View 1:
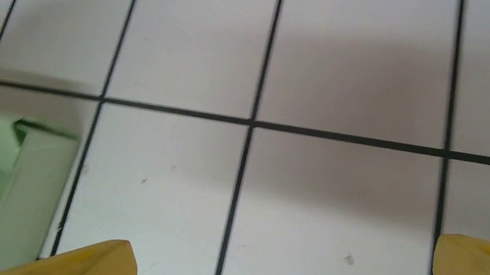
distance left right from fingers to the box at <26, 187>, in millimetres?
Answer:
142 mm to the left
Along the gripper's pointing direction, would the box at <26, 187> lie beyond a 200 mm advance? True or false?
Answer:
false
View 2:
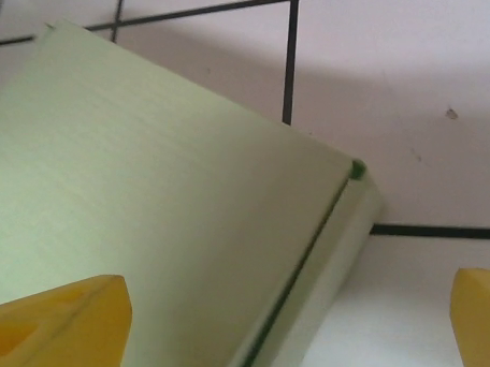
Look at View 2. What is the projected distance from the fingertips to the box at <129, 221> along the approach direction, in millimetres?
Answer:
35 mm
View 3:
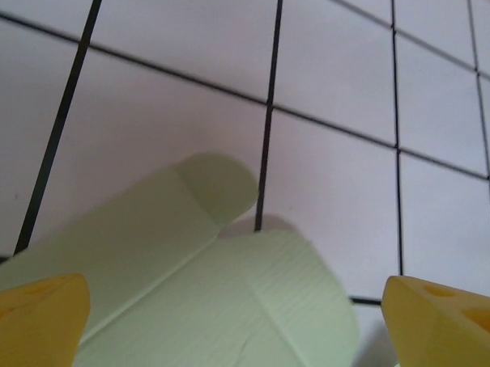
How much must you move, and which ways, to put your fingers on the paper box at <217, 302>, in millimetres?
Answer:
8 mm to the left, 45 mm down, 36 mm forward
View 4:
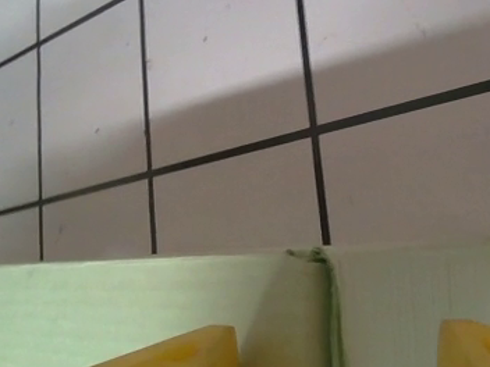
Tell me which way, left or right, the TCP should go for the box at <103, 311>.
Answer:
left
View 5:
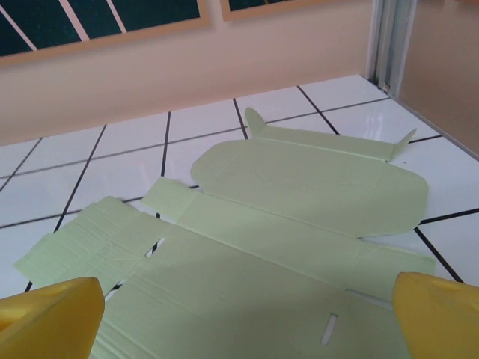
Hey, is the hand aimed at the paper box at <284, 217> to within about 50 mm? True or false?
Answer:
false
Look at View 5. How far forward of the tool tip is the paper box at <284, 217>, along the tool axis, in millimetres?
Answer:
140 mm
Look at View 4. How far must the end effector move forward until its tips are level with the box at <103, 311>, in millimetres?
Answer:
22 mm
